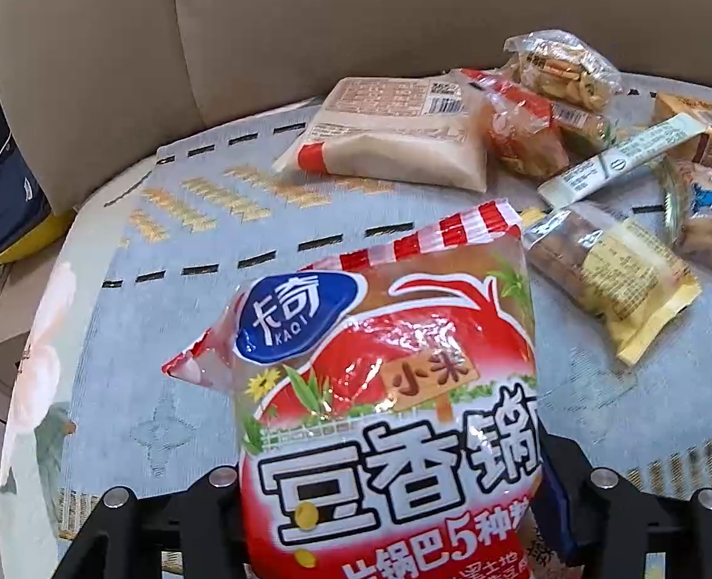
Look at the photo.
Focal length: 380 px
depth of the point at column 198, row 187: 27.2 cm
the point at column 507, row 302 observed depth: 8.6 cm
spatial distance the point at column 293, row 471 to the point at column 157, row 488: 12.1 cm
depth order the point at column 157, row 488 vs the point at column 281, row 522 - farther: the point at column 157, row 488
